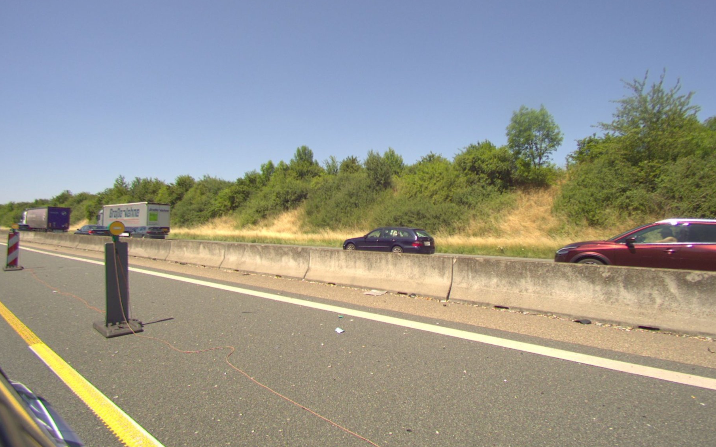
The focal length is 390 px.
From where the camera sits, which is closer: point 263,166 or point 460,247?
point 460,247

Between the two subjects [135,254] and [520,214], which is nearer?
[135,254]

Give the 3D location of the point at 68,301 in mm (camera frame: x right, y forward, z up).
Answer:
(-5458, 7486, -1432)

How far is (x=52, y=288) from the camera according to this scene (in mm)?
9024

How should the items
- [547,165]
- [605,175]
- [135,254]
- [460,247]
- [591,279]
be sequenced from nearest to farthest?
1. [591,279]
2. [460,247]
3. [135,254]
4. [605,175]
5. [547,165]

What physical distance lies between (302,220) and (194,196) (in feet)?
88.4

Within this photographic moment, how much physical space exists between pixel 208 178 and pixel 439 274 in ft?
212

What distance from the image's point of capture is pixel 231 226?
52995 millimetres

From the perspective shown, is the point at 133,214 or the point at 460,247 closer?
the point at 460,247

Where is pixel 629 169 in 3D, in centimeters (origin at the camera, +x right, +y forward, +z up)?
(1694, 2452, 326)

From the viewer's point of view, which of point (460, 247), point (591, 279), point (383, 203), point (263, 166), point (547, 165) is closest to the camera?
point (591, 279)

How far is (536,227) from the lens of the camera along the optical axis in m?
27.3

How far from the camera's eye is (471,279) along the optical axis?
709 cm

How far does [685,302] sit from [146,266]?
1413 cm

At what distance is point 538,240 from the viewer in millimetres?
25720

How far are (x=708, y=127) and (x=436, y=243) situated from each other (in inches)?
922

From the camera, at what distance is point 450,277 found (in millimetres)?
7350

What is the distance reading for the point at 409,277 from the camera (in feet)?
26.1

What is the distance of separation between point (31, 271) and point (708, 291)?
16422mm

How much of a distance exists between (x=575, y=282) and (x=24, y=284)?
39.6 feet

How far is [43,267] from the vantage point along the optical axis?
13.5 m

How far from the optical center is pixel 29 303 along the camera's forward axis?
7.33 meters

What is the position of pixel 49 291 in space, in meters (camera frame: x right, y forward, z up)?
(-6.72, 8.64, -1.43)
